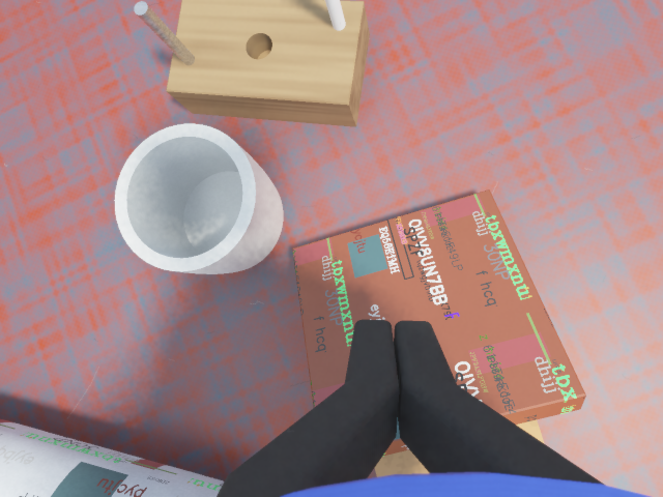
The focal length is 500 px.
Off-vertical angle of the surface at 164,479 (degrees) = 9
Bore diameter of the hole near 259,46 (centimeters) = 1.0
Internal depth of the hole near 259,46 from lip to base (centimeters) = 1.2
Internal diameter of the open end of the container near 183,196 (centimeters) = 3.9
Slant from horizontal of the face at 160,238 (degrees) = 89
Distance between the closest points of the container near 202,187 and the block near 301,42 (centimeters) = 1.8
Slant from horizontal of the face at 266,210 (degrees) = 89
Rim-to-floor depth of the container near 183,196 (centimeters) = 3.7
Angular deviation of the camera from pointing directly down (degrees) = 11
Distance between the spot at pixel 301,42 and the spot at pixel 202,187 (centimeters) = 6.7
